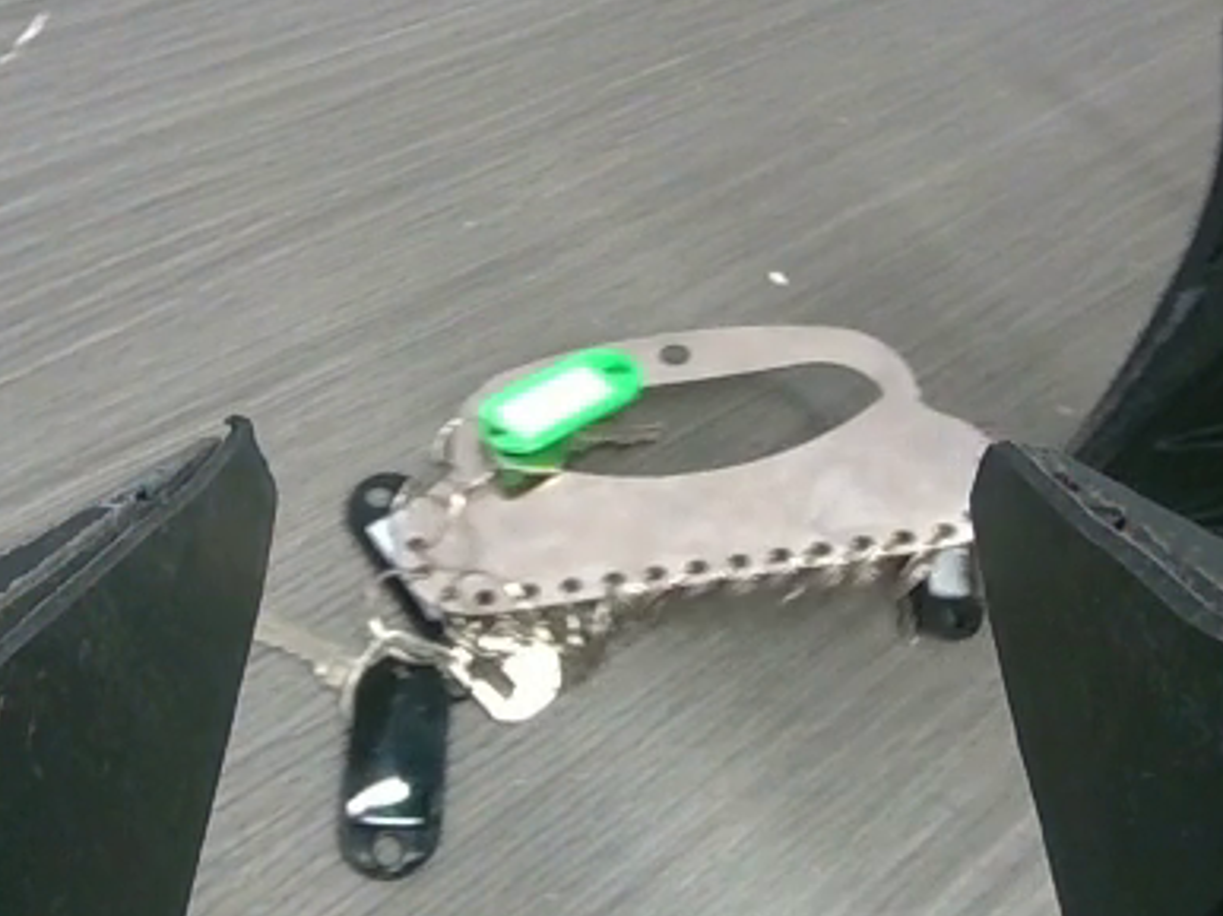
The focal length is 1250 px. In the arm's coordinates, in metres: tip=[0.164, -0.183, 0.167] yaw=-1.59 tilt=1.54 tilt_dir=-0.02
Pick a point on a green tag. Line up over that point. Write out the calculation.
Green tag: pixel (533, 413)
Spot straight below the gripper: (478, 842)
Gap right in the picture ≈ 0.004 m
Gap up in the picture ≈ 0.100 m
Picture right, in the arm's axes = (cos(yaw), sin(yaw)) = (cos(-1.59), sin(-1.59)) = (-0.019, -1.000)
Picture up, in the arm's axes = (-sin(yaw), cos(yaw)) = (1.000, -0.019)
Move = gap right × picture right + gap up × picture up = 0.004 × (-0.019, -1.000) + 0.100 × (1.000, -0.019) = (0.100, -0.006) m
New position = tip + move = (0.164, -0.183) + (0.100, -0.006) = (0.264, -0.189) m
Length of the move = √(0.100² + (-0.006)²) = 0.100 m
Lined up to begin with (within 0.02 m)? 0.100 ≥ 0.02, so no
